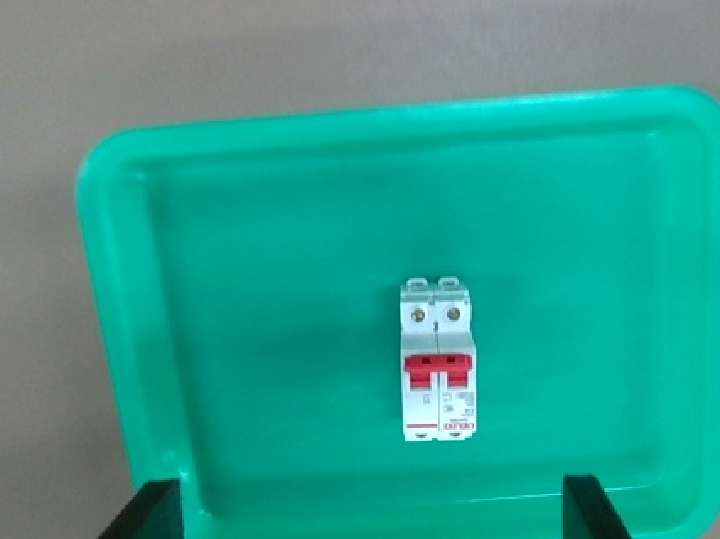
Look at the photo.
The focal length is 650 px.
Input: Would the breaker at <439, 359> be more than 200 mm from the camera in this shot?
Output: yes
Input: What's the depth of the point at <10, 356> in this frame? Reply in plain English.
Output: The point at <10, 356> sits about 397 mm away.
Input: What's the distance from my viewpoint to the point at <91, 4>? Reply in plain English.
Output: The camera is 340 mm from the point at <91, 4>.
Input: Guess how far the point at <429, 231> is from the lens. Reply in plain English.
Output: Roughly 359 mm.
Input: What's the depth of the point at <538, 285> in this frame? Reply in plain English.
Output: Depth: 363 mm.
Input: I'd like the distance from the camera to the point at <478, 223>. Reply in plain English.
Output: I'd estimate 356 mm.
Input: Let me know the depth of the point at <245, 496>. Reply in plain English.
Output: The point at <245, 496> sits about 413 mm away.
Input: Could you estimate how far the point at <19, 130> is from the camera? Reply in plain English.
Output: That's 361 mm.
